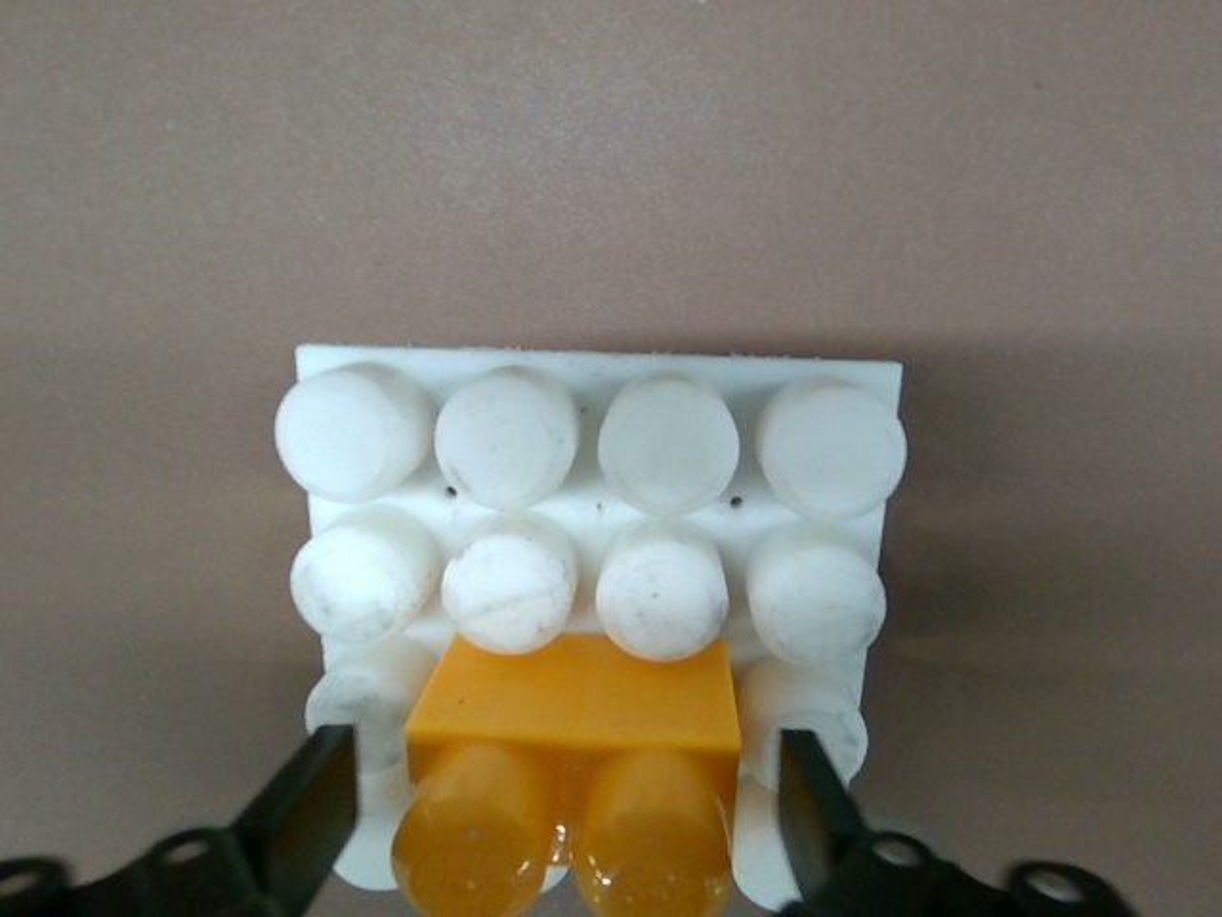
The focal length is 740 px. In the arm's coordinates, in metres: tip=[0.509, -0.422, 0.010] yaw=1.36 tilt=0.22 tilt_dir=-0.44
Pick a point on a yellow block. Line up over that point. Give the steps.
Yellow block: pixel (569, 765)
Where the gripper would land: (570, 746)
Error right in the picture ≈ 0.003 m
Error up in the picture ≈ 0.014 m (measured parallel to the ground, though from here the point appears below the landing spot)
Picture right, in the arm's axes = (cos(yaw), sin(yaw)) = (cos(1.36), sin(1.36)) = (0.209, 0.978)
Picture up, in the arm's axes = (-sin(yaw), cos(yaw)) = (-0.978, 0.209)
Move = error right × picture right + error up × picture up = 0.003 × (0.209, 0.978) + 0.014 × (-0.978, 0.209) = (-0.013, 0.006) m
Target = tip + move = (0.509, -0.422) + (-0.013, 0.006) = (0.496, -0.416) m
Distance to move = √((-0.013)² + 0.006²) = 0.014 m
Lined up to begin with (within 0.02 m)? 0.014 < 0.02, so yes
